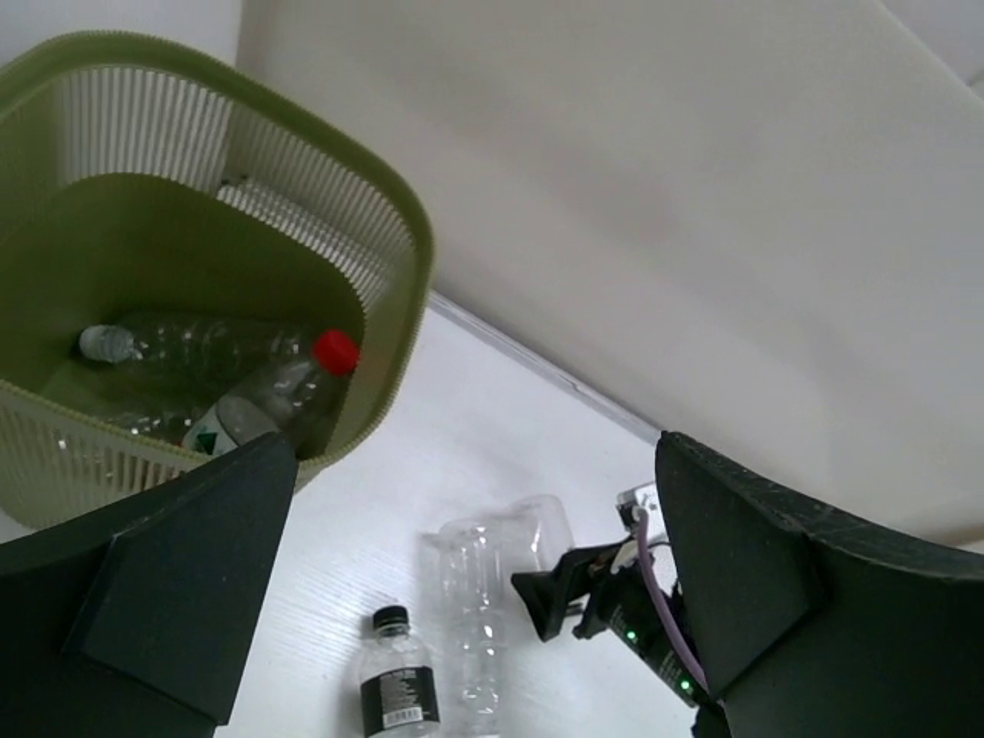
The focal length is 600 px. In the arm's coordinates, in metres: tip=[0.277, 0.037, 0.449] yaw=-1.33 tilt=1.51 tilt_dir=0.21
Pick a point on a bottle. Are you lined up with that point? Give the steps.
Bottle: pixel (397, 691)
Spot straight below the gripper: (195, 683)
Error right in the picture ≈ 0.144 m
Error up in the picture ≈ 0.000 m
Picture right, in the arm's axes = (cos(yaw), sin(yaw)) = (cos(-1.33), sin(-1.33)) = (0.238, -0.971)
Picture up, in the arm's axes = (-sin(yaw), cos(yaw)) = (0.971, 0.238)
Move = error right · picture right + error up · picture up = 0.144 · (0.238, -0.971) + 0.000 · (0.971, 0.238) = (0.034, -0.140) m
Goal = tip + move = (0.277, 0.037) + (0.034, -0.140) = (0.311, -0.103) m
Length of the move = √(0.034² + (-0.140)²) = 0.144 m
Lined up (within 0.02 m)? 0.144 ≥ 0.02, so no
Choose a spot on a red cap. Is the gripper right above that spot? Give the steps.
Red cap: pixel (335, 352)
Spot straight below the gripper: (195, 683)
Error right in the picture ≈ 0.013 m
Error up in the picture ≈ 0.189 m
Picture right, in the arm's axes = (cos(yaw), sin(yaw)) = (cos(-1.33), sin(-1.33)) = (0.238, -0.971)
Picture up, in the arm's axes = (-sin(yaw), cos(yaw)) = (0.971, 0.238)
Move = error right · picture right + error up · picture up = 0.013 · (0.238, -0.971) + 0.189 · (0.971, 0.238) = (0.187, 0.032) m
Goal = tip + move = (0.277, 0.037) + (0.187, 0.032) = (0.464, 0.069) m
Length of the move = √(0.187² + 0.032²) = 0.190 m
Lined up (within 0.02 m)? 0.190 ≥ 0.02, so no
